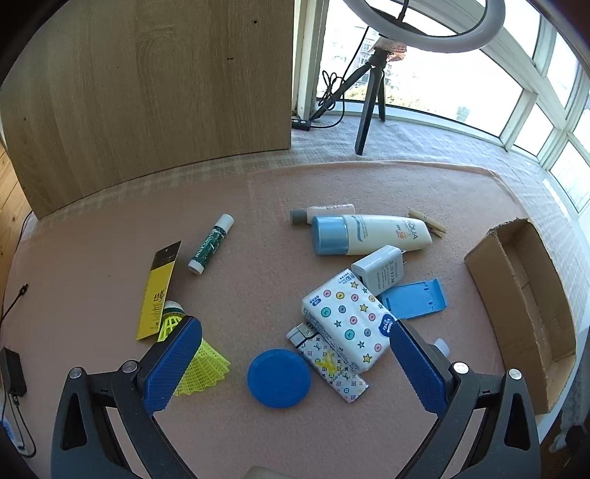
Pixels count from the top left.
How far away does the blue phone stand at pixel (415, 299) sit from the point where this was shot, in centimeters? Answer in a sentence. The camera is separated from the blue phone stand at pixel (415, 299) by 20.9 centimeters.
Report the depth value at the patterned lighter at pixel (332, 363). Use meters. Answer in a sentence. From the viewpoint of this photo, the patterned lighter at pixel (332, 363) is 0.168 meters away.
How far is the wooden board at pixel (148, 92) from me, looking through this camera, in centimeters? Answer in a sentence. Seen from the camera, the wooden board at pixel (148, 92) lies at a depth of 19.9 centimeters.
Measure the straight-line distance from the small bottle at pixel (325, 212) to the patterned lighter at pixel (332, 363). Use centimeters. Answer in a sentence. The small bottle at pixel (325, 212) and the patterned lighter at pixel (332, 363) sit about 15.3 centimeters from each other.
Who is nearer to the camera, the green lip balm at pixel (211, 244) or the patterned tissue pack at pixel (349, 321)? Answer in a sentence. Of the green lip balm at pixel (211, 244) and the patterned tissue pack at pixel (349, 321), the camera is closer to the patterned tissue pack.
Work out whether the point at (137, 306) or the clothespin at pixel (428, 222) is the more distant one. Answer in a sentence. As for the point at (137, 306) and the clothespin at pixel (428, 222), the farther away is the clothespin at pixel (428, 222).
